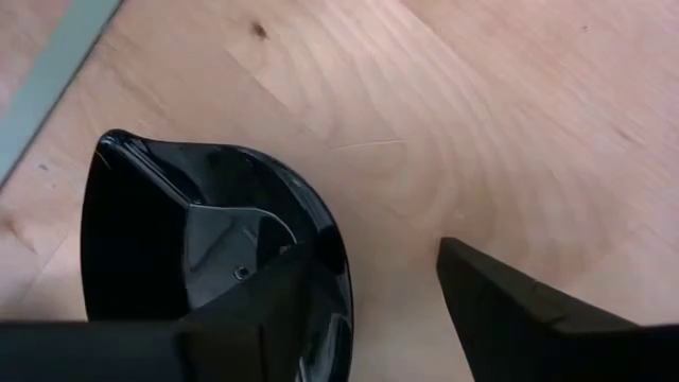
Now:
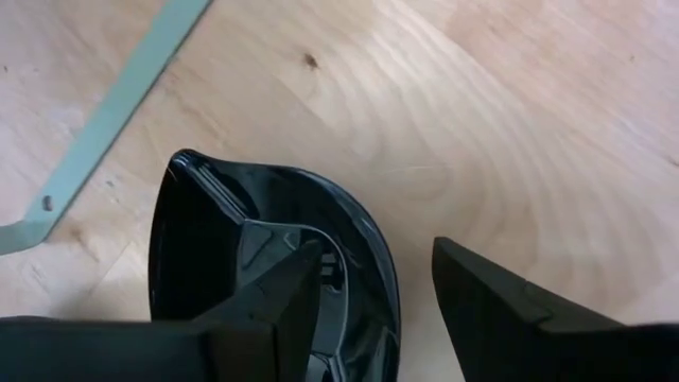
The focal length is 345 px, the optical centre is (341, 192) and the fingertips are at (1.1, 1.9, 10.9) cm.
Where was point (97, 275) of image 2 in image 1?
[35, 267]
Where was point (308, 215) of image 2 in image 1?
[256, 198]
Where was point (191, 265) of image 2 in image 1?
[136, 255]
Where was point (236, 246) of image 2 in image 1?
[182, 234]
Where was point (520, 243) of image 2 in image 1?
[477, 219]
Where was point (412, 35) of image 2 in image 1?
[366, 3]
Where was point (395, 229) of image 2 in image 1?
[346, 207]
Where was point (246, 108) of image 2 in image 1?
[192, 83]
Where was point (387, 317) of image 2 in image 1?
[336, 301]
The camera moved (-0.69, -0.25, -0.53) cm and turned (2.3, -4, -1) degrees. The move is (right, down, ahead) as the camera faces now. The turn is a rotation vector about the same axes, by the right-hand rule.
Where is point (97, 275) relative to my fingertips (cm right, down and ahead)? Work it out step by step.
Match in image 1: (35, 267)
Lens distortion: small
Corrected for the turn = (35, 267) rotated by (-2.3, 4, 1) degrees = (72, 272)
Shift in x = 72 − 97 = -25 px
Pixels from centre = 72 − 341 = -269 px
Depth = (focal length × move right − pixels from centre × move ahead) ÷ shift = (345 × (-0.69) − (-269) × (-0.53)) ÷ (-25) = (-238.05 − 142.57) ÷ (-25) = -380.62 ÷ (-25) = 15.2 cm
Right of the camera ≈ -10.9 cm
Down from the camera ≈ 3.7 cm
Offset = (right, down, depth) − fingertips = (-10.9, 3.7, 15.2) − (1.1, 1.9, 10.9) = (-12.0, 1.8, 4.3) cm
Between the fingers? no
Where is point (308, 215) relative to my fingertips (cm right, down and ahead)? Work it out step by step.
Match in image 1: (256, 198)
Lens distortion: small
Corrected for the turn = (256, 198) rotated by (-2.3, 4, 1) degrees = (281, 210)
Shift in x = 281 − 308 = -27 px
Pixels from centre = 281 − 341 = -60 px
Depth = (focal length × move right − pixels from centre × move ahead) ÷ shift = (345 × (-0.69) − (-60) × (-0.53)) ÷ (-27) = (-238.05 − 31.8) ÷ (-27) = -269.85 ÷ (-27) = 10.0 cm
Right of the camera = (x − centre x) × depth ÷ focal length = (308 − 341) × 10.0 ÷ 345 = -1.0 cm
Down from the camera = (y − centre y) × depth ÷ focal length = (215 − 192) × 10.0 ÷ 345 = 0.7 cm
Offset = (right, down, depth) − fingertips = (-1.0, 0.7, 10.0) − (1.1, 1.9, 10.9) = (-2.1, -1.2, -0.9) cm
Between the fingers? maybe
